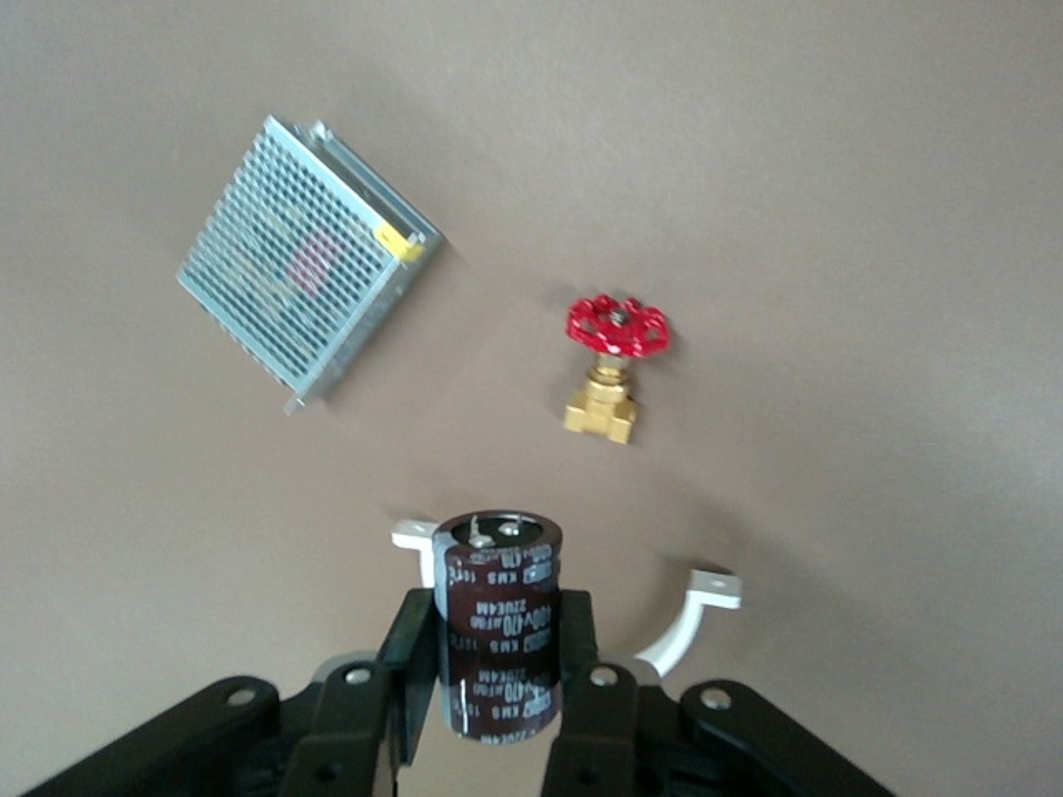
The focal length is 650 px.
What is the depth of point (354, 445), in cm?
40.2
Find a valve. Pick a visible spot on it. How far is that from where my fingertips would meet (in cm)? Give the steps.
Where the fingertips would meet: pixel (496, 648), depth: about 16.4 cm
Valve: pixel (625, 331), depth: about 30.9 cm
Ahead = object depth - fingertip depth = 30.9 - 16.4 = 14.5 cm
Right of the fingertips: about 5.3 cm
Down from the fingertips: about -9.8 cm
Straight-line distance = sqrt(ahead^2 + right^2 + down^2) = sqrt(14.5^2 + 5.3^2 + (-9.8)^2) = 18.3 cm
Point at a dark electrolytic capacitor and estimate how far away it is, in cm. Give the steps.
Position in the image: (495, 557)
Opposite edges: (497, 510), (497, 743)
Apparent span = 743 - 510 = 233 px
Physical span: about 5.2 cm
Depth = focal length * physical span / apparent span = 650 * 5.2 / 233 = 14.5 cm
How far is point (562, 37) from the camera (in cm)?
32.1
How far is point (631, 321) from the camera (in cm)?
31.4
